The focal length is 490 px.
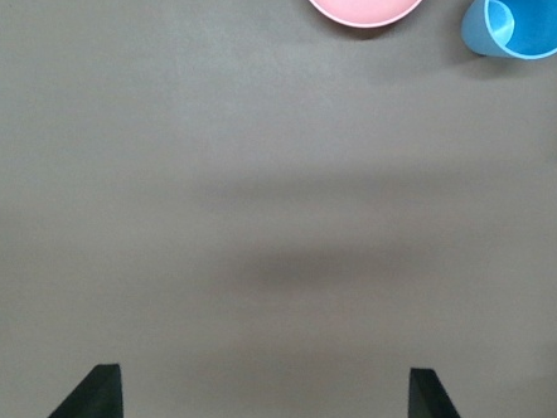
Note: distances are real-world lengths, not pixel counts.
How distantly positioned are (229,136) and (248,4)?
138 millimetres

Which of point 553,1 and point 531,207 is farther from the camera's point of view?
point 531,207

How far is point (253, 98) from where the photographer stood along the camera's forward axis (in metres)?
0.519

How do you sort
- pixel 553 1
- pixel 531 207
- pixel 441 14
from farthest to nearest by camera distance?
pixel 531 207, pixel 441 14, pixel 553 1

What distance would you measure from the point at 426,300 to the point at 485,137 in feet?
0.640

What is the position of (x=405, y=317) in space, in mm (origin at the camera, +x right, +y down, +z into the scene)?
(148, 127, 564)

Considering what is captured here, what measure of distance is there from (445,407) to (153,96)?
0.470 meters

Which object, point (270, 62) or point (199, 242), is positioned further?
point (199, 242)

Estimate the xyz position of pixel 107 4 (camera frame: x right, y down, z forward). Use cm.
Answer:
(-17.6, -21.2, 50.6)

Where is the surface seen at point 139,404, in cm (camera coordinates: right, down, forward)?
(-16.9, 23.8, 60.3)

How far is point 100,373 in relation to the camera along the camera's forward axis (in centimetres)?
14.4

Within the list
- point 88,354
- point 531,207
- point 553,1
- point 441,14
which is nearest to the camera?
point 553,1

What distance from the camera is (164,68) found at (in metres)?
0.517

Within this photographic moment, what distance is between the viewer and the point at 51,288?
57.5 cm

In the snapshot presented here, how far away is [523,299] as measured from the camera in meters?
0.552

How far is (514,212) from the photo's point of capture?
53.1cm

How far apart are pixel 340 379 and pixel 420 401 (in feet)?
1.577

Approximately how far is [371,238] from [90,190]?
1.040 feet

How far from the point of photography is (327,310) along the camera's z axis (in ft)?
1.856

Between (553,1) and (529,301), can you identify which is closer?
(553,1)

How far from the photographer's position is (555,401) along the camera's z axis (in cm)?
57.8

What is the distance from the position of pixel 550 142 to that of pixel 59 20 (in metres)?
0.537

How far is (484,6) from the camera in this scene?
393 millimetres
